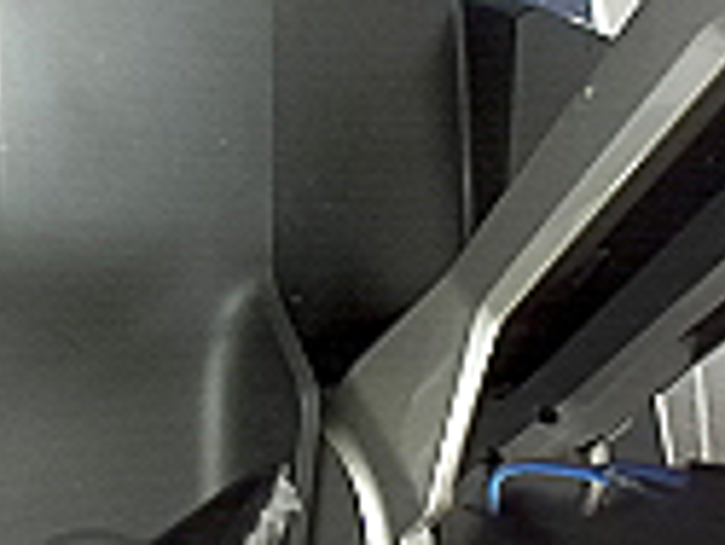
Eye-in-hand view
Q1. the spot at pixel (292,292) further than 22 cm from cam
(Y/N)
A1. Y

